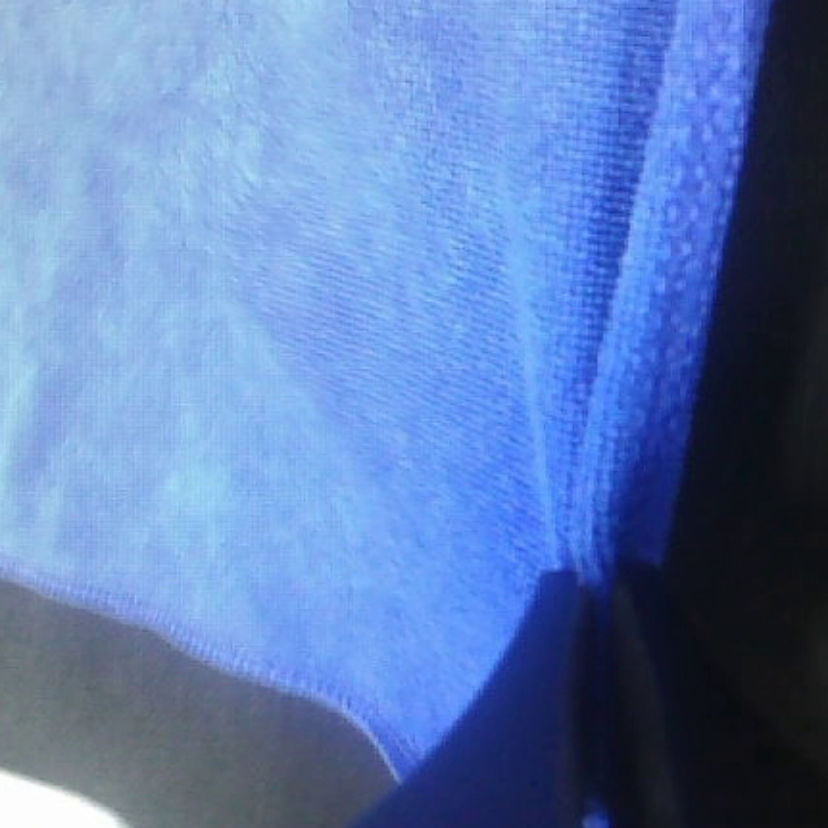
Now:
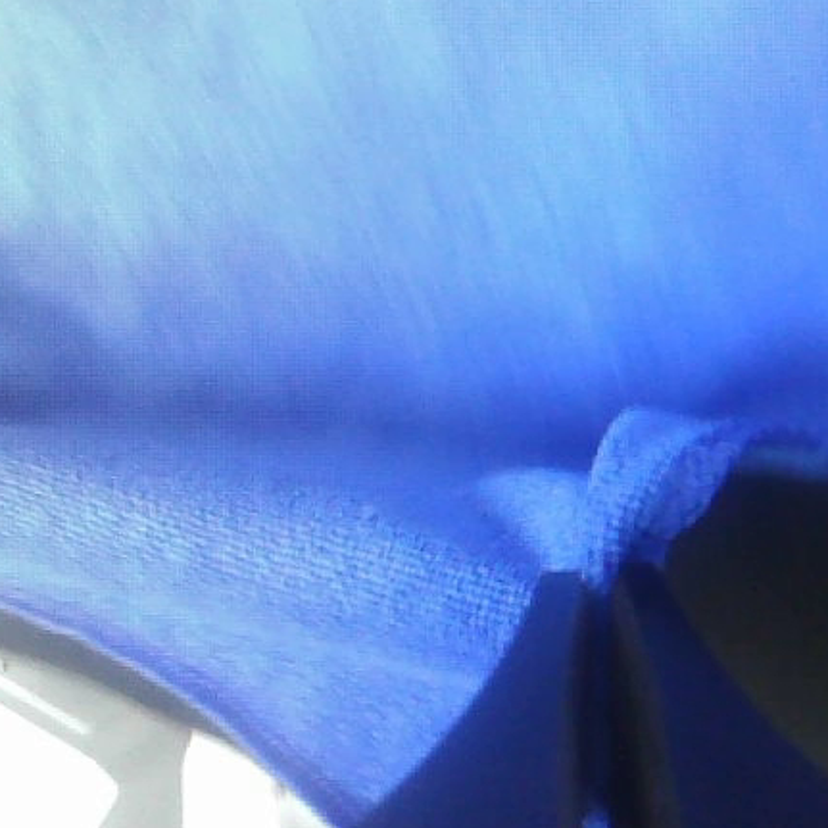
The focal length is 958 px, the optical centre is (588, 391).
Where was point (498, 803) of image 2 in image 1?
on the gripper
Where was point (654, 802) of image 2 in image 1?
on the gripper
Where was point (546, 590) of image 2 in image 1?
on the gripper
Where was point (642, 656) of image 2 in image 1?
on the gripper
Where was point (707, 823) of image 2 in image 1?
on the gripper
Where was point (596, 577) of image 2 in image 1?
on the gripper
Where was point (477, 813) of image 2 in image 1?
on the gripper
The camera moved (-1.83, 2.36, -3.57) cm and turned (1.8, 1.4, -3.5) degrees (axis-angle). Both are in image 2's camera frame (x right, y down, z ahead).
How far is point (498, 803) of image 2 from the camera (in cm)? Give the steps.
Same point in image 1: it moves with the camera, so can't triangulate
Depth by eye ≈ 7.0 cm
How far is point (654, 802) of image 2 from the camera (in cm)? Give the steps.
Same point in image 1: it moves with the camera, so can't triangulate
Depth by eye ≈ 7.2 cm
